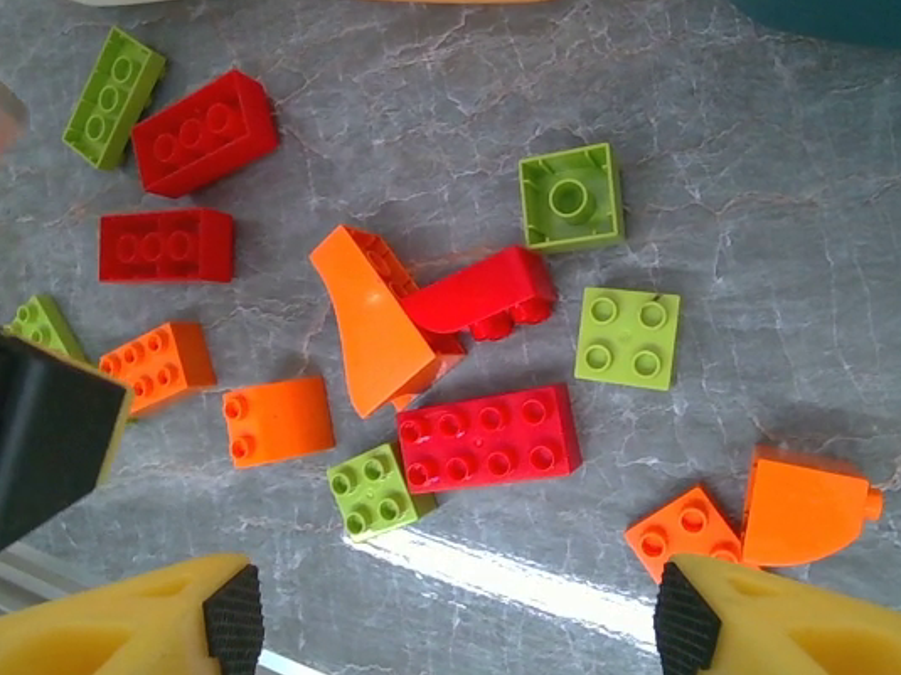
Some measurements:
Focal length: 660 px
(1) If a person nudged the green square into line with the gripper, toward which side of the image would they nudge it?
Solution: right
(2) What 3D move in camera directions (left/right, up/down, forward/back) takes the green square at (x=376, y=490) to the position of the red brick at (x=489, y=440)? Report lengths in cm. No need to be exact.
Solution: 4 right, then 2 up, then 2 back
